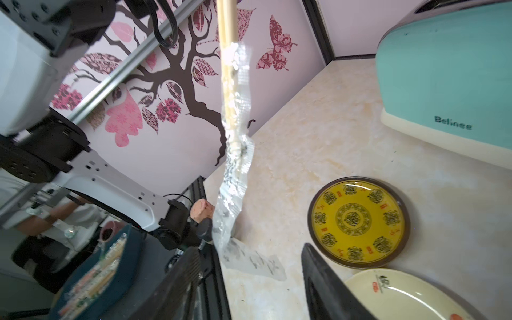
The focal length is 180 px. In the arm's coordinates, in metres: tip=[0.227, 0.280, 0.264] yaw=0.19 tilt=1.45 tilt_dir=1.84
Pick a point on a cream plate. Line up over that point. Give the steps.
Cream plate: at (395, 295)
Going straight down, the gripper lands: below the picture
Error right in the picture ≈ 0.062 m
Error up in the picture ≈ 0.043 m
Picture right, in the arm's axes = (cos(yaw), sin(yaw)) = (cos(0.19), sin(0.19)) = (0.982, 0.189)
Picture up, in the arm's axes = (-sin(yaw), cos(yaw)) = (-0.189, 0.982)
Move = error right × picture right + error up × picture up = 0.062 × (0.982, 0.189) + 0.043 × (-0.189, 0.982) = (0.053, 0.054) m
New position = tip + move = (0.227, 0.280) + (0.053, 0.054) = (0.280, 0.334) m
Length of the move = √(0.053² + 0.054²) = 0.076 m
Lined up already (within 0.02 m)? 0.076 ≥ 0.02, so no
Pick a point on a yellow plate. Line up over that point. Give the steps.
Yellow plate: at (358, 217)
Going straight down, the gripper lands: below the picture
Error right in the picture ≈ 0.067 m
Error up in the picture ≈ 0.148 m
Picture right, in the arm's axes = (cos(yaw), sin(yaw)) = (cos(0.19), sin(0.19)) = (0.982, 0.189)
Picture up, in the arm's axes = (-sin(yaw), cos(yaw)) = (-0.189, 0.982)
Move = error right × picture right + error up × picture up = 0.067 × (0.982, 0.189) + 0.148 × (-0.189, 0.982) = (0.038, 0.158) m
New position = tip + move = (0.227, 0.280) + (0.038, 0.158) = (0.265, 0.438) m
Length of the move = √(0.038² + 0.158²) = 0.163 m
Lined up already (within 0.02 m)? 0.163 ≥ 0.02, so no
